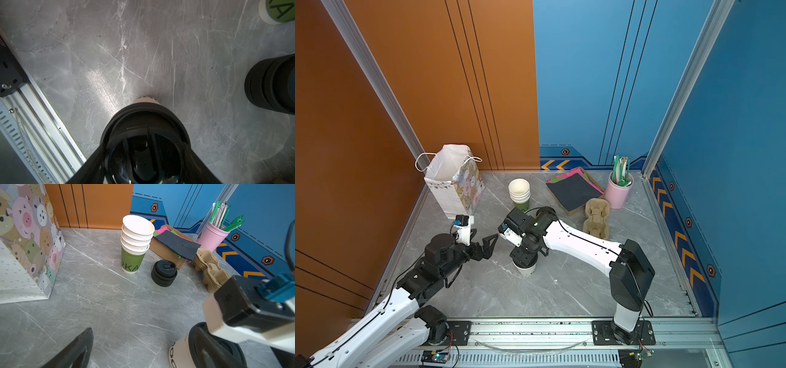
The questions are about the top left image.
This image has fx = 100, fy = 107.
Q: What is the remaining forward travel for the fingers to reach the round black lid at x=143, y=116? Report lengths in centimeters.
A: approximately 0.8 cm
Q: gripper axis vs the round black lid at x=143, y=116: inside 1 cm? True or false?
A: false
